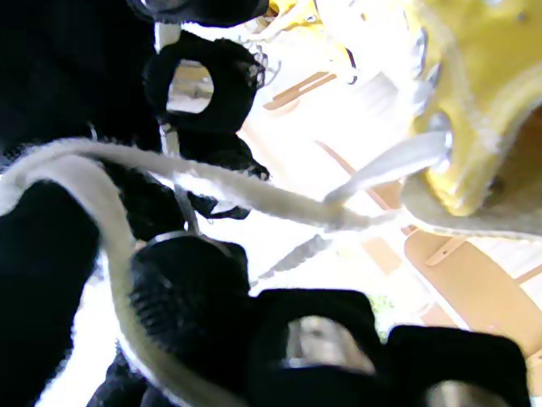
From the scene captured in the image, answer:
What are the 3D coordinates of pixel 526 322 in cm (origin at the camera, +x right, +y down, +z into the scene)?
(20.9, 9.8, 38.8)

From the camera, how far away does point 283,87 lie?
56.0 cm

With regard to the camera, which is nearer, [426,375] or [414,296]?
[426,375]

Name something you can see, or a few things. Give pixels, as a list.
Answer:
- flat white shoelace (202,179)

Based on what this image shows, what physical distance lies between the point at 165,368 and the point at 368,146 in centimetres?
45.2

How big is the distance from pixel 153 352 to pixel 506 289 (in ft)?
1.307

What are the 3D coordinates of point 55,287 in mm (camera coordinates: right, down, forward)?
(-33, 13, 63)

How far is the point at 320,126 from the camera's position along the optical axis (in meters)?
0.524

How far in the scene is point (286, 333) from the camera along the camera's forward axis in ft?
0.229

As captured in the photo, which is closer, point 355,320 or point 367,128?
point 355,320

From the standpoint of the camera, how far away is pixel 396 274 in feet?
1.453

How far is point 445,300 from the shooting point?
0.416 m

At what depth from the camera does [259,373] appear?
6.7 centimetres

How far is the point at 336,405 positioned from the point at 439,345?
21mm

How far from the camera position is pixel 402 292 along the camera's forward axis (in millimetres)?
436

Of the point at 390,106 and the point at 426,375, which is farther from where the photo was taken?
the point at 390,106

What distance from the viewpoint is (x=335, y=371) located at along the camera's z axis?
0.212 ft

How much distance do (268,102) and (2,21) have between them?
468 millimetres
